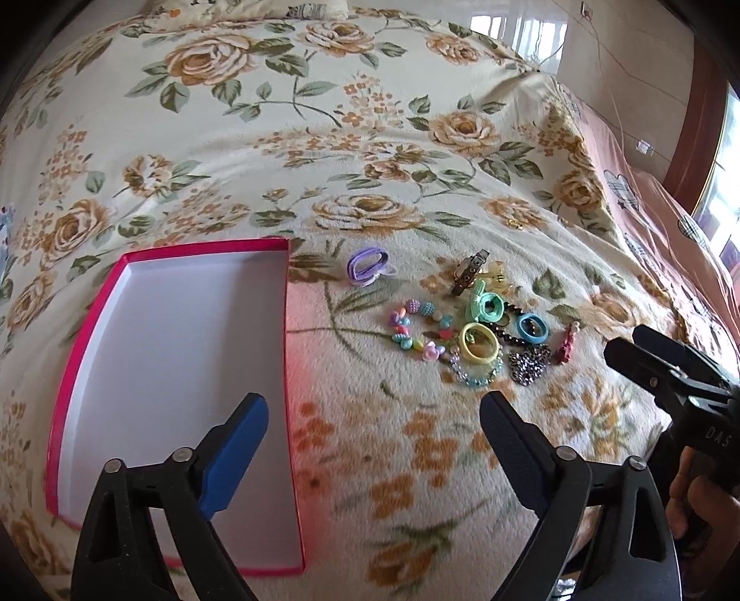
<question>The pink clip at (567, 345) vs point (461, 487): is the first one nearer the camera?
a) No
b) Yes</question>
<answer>a</answer>
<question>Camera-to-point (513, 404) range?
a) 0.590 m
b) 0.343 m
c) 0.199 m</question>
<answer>c</answer>
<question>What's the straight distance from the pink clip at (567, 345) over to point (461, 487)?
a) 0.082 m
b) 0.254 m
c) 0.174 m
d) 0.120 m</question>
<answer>c</answer>
